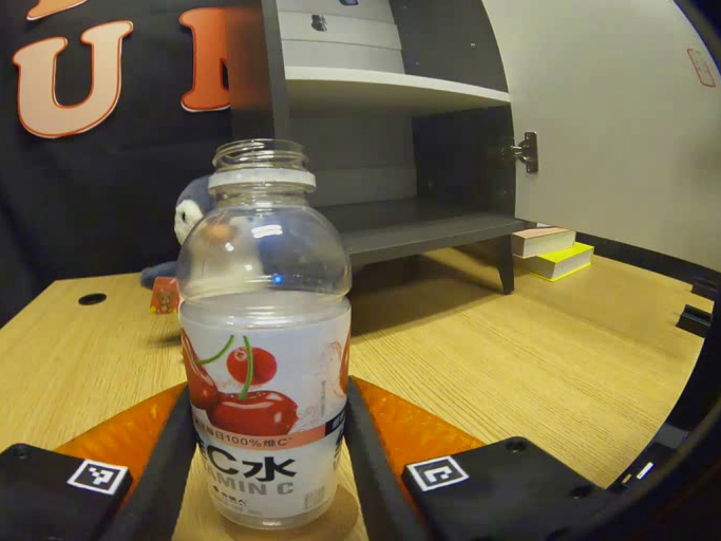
The range from the camera to pixel (x=259, y=238) is 10.0 cm.
A string stretched from pixel (x=259, y=238) to pixel (x=53, y=15) would measure 93.6 cm.
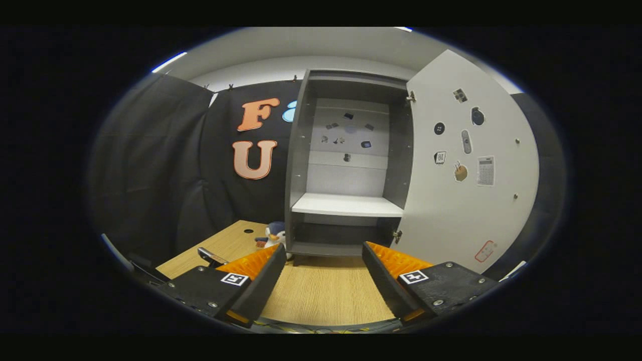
The range from the camera to pixel (x=407, y=100) is 42.2 cm.
A string stretched from pixel (x=180, y=211) to pixel (x=407, y=100) would measure 151.3 cm.
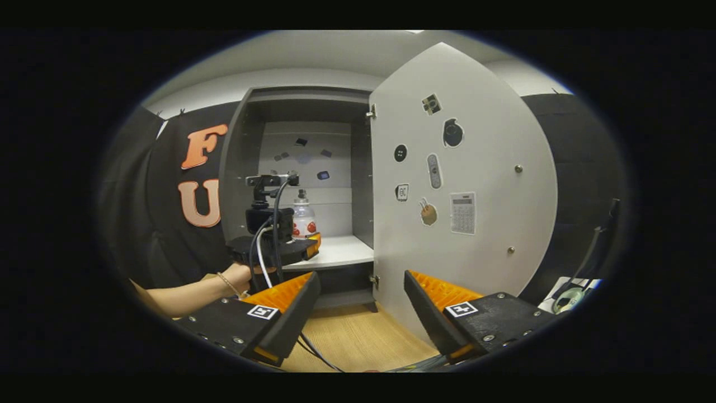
The range from the camera to pixel (x=329, y=295) is 61.1 cm.
A string stretched from pixel (x=417, y=192) to pixel (x=340, y=222) would measure 49.6 cm.
